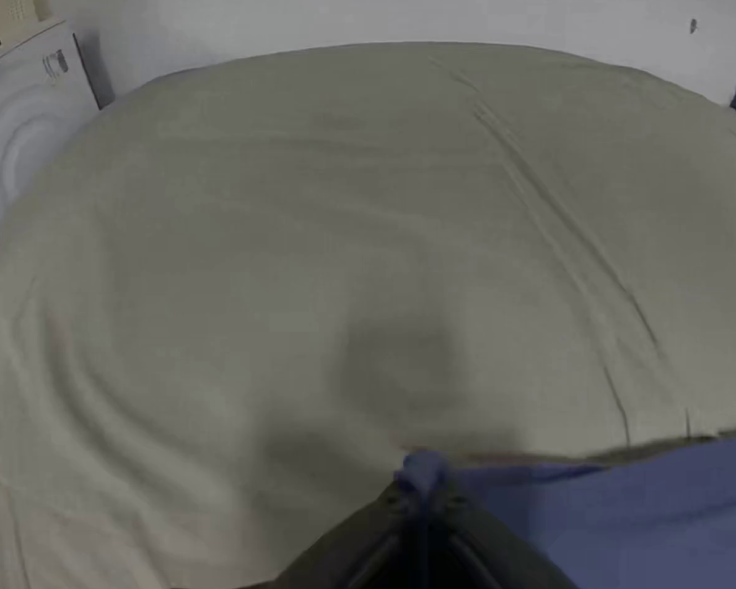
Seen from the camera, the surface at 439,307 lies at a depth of 0.158 m.
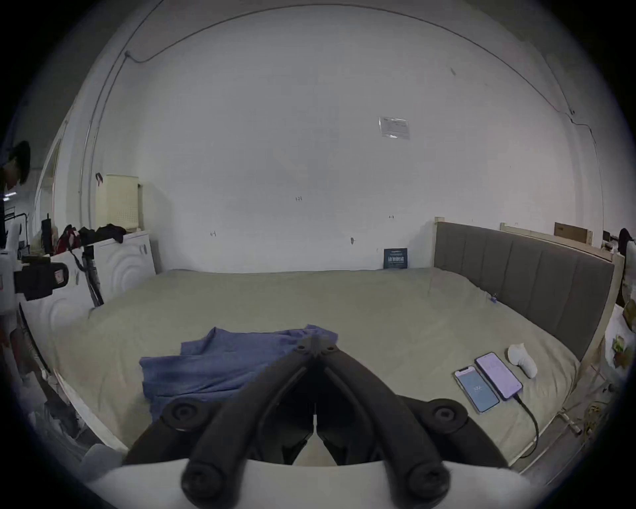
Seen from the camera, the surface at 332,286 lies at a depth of 0.917 m.
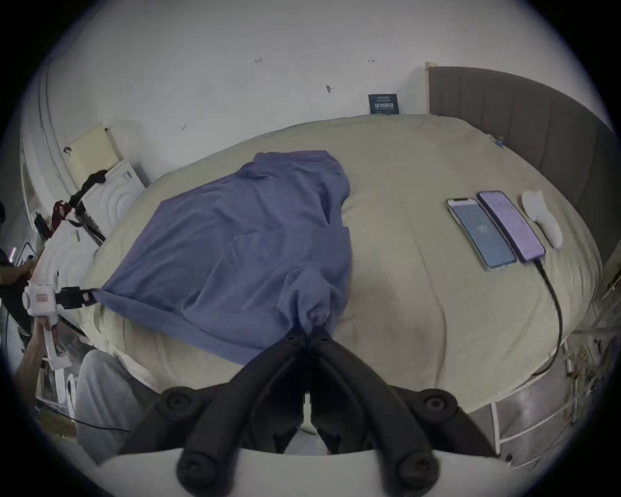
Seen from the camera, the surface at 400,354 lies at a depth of 0.140 m.
